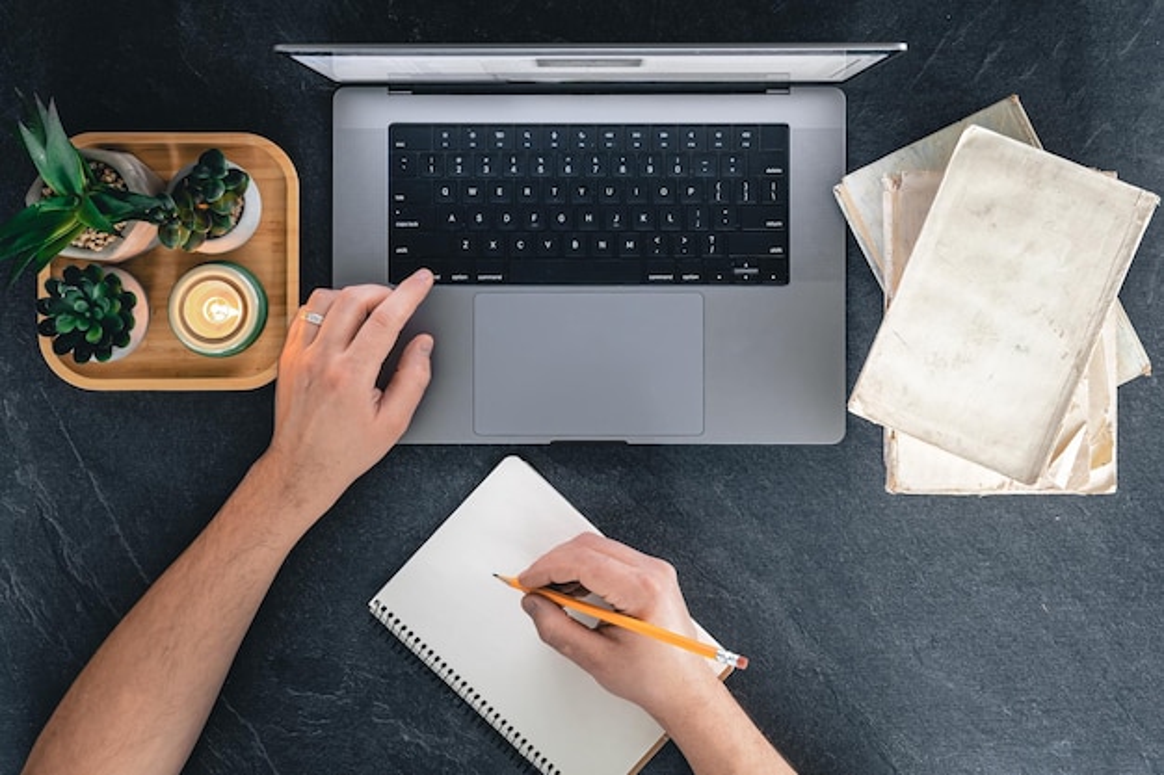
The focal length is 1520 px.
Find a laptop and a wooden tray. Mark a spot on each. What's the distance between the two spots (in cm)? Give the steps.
Laptop: pixel (601, 233), depth: about 106.0 cm
Wooden tray: pixel (173, 264), depth: about 107.4 cm
Offset across the image: about 30.2 cm
Depth offset = 107.4 - 106.0 = 1.4 cm
Straight-line distance = sqrt(offset across the image^2 + depth offset^2) = sqrt(30.2^2 + 1.4^2) = 30.2 cm
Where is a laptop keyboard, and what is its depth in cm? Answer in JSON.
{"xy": [590, 203], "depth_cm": 105.7}
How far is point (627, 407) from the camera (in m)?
1.071
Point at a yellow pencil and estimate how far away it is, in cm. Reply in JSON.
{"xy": [633, 625], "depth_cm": 97.9}
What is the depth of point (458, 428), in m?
1.073
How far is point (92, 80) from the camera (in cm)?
108.7
